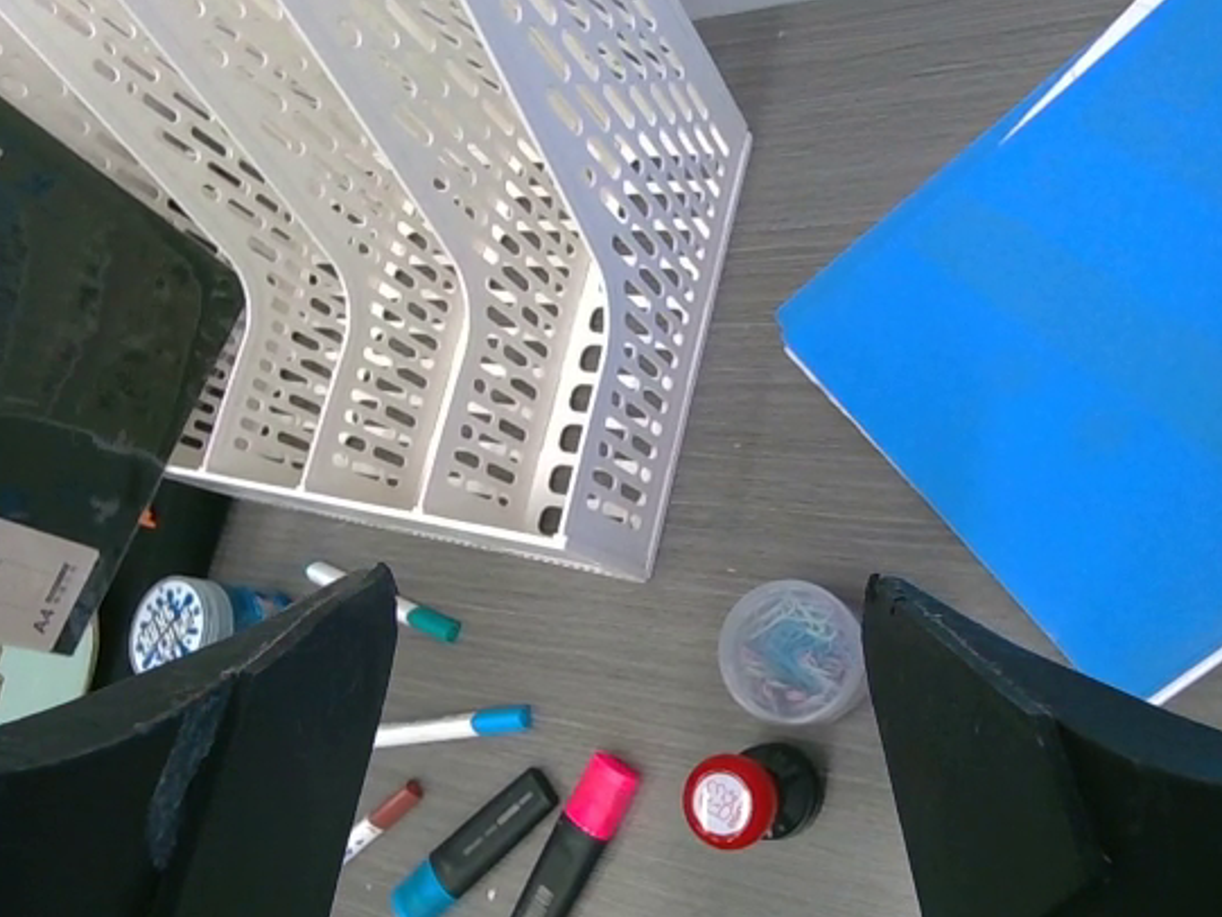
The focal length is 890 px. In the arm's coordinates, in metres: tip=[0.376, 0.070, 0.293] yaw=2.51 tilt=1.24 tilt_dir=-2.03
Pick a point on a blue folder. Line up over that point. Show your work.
Blue folder: at (1094, 335)
Going straight down, the gripper lands at: (898, 711)
Error right in the picture ≈ 0.099 m
Error up in the picture ≈ 0.156 m
Picture right, in the arm's axes = (cos(yaw), sin(yaw)) = (cos(2.51), sin(2.51)) = (-0.807, 0.590)
Picture up, in the arm's axes = (-sin(yaw), cos(yaw)) = (-0.590, -0.807)
Move = error right × picture right + error up × picture up = 0.099 × (-0.807, 0.590) + 0.156 × (-0.590, -0.807) = (-0.172, -0.067) m
Goal = tip + move = (0.376, 0.070) + (-0.172, -0.067) = (0.204, 0.003) m
Length of the move = √((-0.172)² + (-0.067)²) = 0.185 m
Already lined up (within 0.02 m)? 0.185 ≥ 0.02, so no
